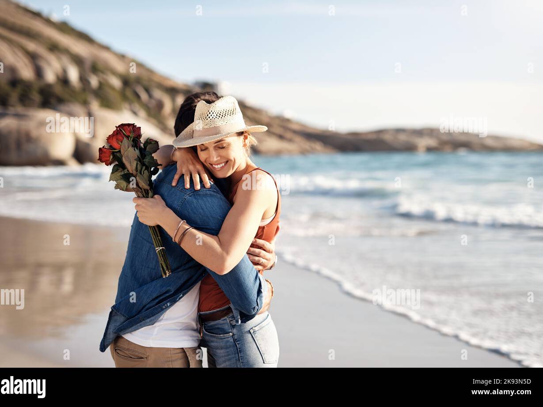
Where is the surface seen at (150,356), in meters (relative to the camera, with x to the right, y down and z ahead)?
(-0.44, 0.56, 2.07)

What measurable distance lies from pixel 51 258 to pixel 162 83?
67.8m

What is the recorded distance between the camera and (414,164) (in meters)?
33.2

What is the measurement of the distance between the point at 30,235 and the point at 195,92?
7328mm

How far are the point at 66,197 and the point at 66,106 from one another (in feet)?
92.0

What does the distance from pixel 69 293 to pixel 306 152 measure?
219ft

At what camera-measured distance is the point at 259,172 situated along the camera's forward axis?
6.70ft

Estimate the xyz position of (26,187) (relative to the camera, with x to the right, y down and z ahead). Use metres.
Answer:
(-7.69, -0.49, 17.64)

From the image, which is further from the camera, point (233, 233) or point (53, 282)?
point (53, 282)

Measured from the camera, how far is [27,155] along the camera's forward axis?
3112 cm

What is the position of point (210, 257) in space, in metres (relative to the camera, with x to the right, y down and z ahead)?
(-0.20, 0.18, 1.87)

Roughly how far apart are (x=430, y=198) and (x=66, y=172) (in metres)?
18.9

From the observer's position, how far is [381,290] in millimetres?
5804

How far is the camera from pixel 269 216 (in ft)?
7.03

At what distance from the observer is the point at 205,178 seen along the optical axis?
78.8 inches

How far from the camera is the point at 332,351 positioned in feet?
13.5

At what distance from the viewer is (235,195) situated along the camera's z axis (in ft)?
6.73

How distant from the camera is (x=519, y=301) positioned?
17.8 feet

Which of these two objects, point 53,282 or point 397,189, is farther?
point 397,189

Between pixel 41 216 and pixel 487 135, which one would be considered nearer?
pixel 41 216

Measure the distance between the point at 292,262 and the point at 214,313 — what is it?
194 inches

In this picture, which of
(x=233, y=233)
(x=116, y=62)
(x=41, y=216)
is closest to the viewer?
(x=233, y=233)
